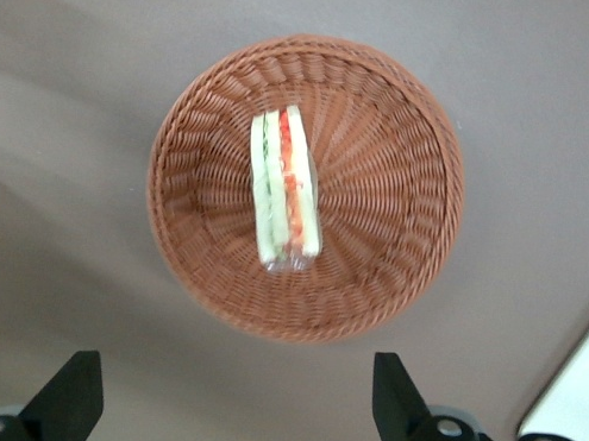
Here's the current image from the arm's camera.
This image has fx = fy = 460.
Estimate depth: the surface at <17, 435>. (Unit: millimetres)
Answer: approximately 101mm
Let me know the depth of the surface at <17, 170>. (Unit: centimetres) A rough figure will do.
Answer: approximately 47cm
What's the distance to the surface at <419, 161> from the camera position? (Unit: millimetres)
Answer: approximately 447mm
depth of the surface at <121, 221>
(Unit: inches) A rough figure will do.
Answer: approximately 19in
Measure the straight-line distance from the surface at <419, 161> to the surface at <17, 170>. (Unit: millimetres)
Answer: approximately 414mm
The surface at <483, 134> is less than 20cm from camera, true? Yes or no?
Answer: no
